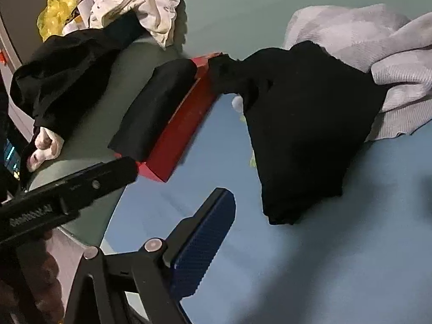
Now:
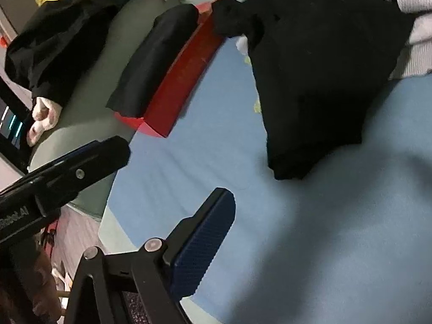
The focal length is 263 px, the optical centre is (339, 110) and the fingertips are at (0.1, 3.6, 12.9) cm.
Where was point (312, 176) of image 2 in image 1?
[301, 222]
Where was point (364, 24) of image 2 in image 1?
[344, 93]
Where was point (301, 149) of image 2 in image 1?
[291, 199]
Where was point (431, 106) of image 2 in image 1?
[400, 163]
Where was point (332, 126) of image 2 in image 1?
[318, 181]
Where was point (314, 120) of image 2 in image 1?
[303, 174]
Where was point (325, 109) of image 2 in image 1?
[312, 165]
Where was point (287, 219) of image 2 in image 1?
[281, 258]
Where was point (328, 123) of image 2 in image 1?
[314, 177]
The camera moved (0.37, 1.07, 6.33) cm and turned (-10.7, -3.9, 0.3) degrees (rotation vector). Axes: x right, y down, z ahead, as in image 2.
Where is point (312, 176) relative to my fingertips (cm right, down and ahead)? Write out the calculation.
Match in image 1: (301, 222)
Lens distortion: too large to triangulate
Depth by eye ≈ 29.4 cm
Right of the camera ≈ -3.2 cm
Down from the camera ≈ 7.5 cm
Offset = (right, down, depth) - fingertips = (-3.2, 7.5, 29.4) - (0.1, 3.6, 12.9) = (-3.3, 3.9, 16.5) cm
Would the fingertips close on that exact spot? no
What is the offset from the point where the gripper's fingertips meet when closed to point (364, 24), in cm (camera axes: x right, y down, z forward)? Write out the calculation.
Match in image 1: (344, 93)
Lens distortion: too large to triangulate
Depth by eye ≈ 31.1 cm
Right of the camera ≈ 3.0 cm
Down from the camera ≈ -10.6 cm
Offset = (right, down, depth) - fingertips = (3.0, -10.6, 31.1) - (0.1, 3.6, 12.9) = (2.9, -14.2, 18.2) cm
Would the fingertips close on that exact spot? no
